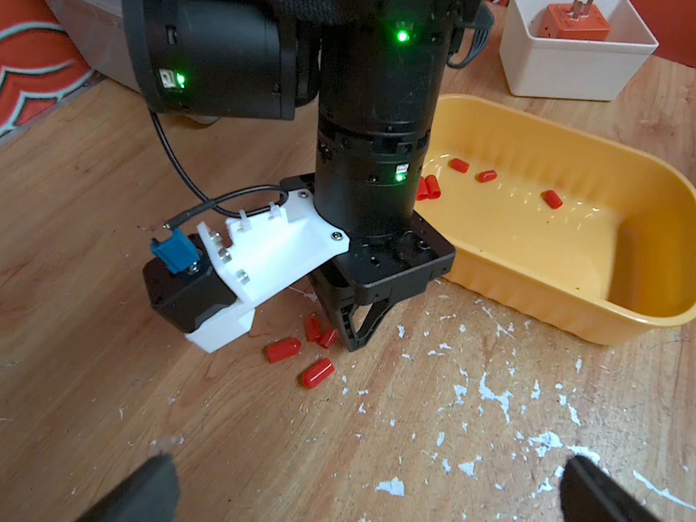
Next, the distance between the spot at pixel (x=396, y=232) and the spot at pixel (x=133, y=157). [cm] 31.7 cm
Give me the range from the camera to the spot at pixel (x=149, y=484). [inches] 3.5 in
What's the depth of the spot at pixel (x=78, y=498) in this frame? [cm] 24.7 cm
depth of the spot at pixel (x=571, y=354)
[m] 0.298 m
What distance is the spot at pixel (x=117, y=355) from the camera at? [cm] 29.4 cm
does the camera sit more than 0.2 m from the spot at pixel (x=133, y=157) yes
